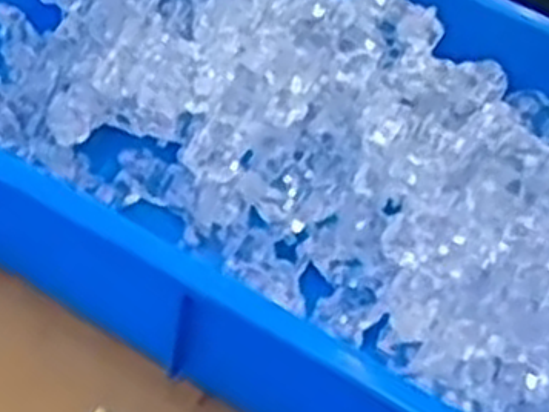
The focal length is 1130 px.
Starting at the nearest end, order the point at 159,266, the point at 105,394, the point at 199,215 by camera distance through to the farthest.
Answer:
the point at 159,266 → the point at 105,394 → the point at 199,215

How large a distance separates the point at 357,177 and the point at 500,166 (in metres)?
0.07

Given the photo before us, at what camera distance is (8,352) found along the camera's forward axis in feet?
1.75

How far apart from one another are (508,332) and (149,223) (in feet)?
0.64

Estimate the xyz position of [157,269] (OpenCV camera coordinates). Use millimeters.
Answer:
(-49, 26, 469)

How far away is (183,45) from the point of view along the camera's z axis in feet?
1.98

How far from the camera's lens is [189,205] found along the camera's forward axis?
0.58m

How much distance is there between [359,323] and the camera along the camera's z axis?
0.54 meters

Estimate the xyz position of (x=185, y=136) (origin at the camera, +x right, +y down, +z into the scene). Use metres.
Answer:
(-0.047, -0.037, 0.593)

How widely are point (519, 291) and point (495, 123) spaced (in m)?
0.11

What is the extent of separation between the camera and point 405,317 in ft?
1.72

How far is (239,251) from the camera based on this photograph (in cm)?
55.7

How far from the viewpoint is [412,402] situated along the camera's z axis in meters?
0.44

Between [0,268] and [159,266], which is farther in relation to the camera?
[0,268]

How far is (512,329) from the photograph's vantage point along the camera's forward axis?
0.51 meters

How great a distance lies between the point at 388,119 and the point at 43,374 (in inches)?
8.34

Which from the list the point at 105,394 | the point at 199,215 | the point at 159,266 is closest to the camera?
the point at 159,266

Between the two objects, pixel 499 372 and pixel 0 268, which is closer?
pixel 499 372

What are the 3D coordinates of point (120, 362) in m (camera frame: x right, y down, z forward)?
(-0.073, 0.074, 0.536)

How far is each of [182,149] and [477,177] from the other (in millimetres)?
153

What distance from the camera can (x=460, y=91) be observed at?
0.60 m

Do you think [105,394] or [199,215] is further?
[199,215]

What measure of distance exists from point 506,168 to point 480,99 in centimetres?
4.3
